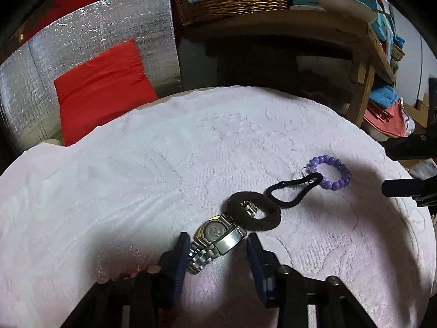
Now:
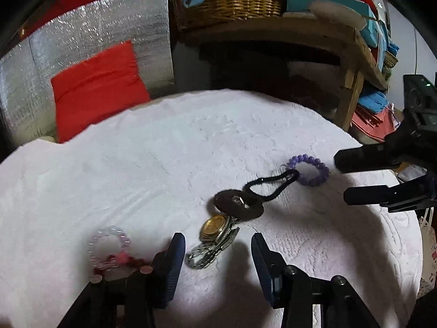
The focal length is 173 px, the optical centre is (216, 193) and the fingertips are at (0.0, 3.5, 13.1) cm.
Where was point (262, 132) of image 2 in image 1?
[279, 131]
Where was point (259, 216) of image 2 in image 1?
[278, 225]
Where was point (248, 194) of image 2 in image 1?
[267, 200]
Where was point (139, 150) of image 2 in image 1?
[148, 152]
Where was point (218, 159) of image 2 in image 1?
[235, 161]
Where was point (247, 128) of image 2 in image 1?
[262, 127]
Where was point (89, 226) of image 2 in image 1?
[98, 236]
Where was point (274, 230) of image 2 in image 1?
[298, 241]
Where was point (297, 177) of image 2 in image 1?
[320, 180]
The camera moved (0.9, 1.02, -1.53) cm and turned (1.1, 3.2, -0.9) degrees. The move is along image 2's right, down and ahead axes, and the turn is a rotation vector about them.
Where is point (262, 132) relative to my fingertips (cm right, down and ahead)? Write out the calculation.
In image 1: (279, 131)
Lens distortion: small
Without the rotation = (279, 131) rotated by (-1.1, -3.2, 0.9) degrees = (269, 137)
Disparity in x = 269 − 262 = 7 px, too small to triangulate
Depth ≈ 26.5 cm
Right of the camera ≈ 7.6 cm
Down from the camera ≈ -10.0 cm
From the fingertips = (right, down, depth) − fingertips = (7.6, -10.0, 26.5) − (0.0, 3.5, 13.1) = (7.6, -13.5, 13.4) cm
Between the fingers? no
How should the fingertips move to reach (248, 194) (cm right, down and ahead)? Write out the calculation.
In image 1: (267, 200)
Lens distortion: too large to triangulate
Depth ≈ 16.3 cm
Right of the camera = (x − centre x) × depth ÷ focal length = (248 − 216) × 16.3 ÷ 173 = 3.0 cm
Down from the camera = (y − centre y) × depth ÷ focal length = (194 − 193) × 16.3 ÷ 173 = 0.1 cm
From the fingertips = (right, down, depth) − fingertips = (3.0, 0.1, 16.3) − (0.0, 3.5, 13.1) = (3.0, -3.4, 3.2) cm
Between the fingers? no
